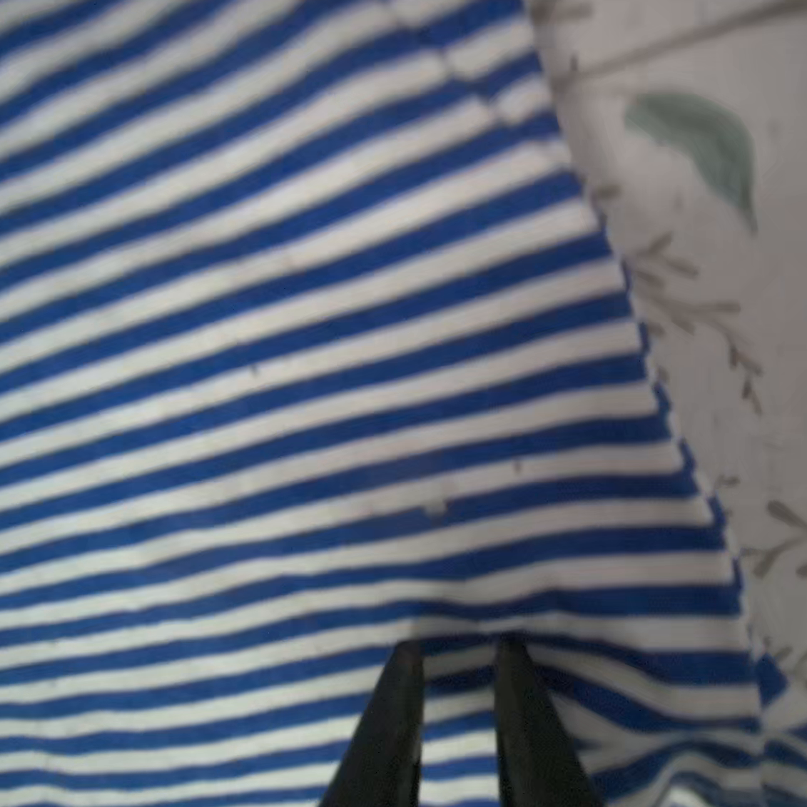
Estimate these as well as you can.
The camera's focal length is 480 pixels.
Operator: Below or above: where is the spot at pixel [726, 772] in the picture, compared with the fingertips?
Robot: below
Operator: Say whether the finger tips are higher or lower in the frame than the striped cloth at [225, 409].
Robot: lower
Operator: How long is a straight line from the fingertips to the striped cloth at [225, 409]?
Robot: approx 65 millimetres
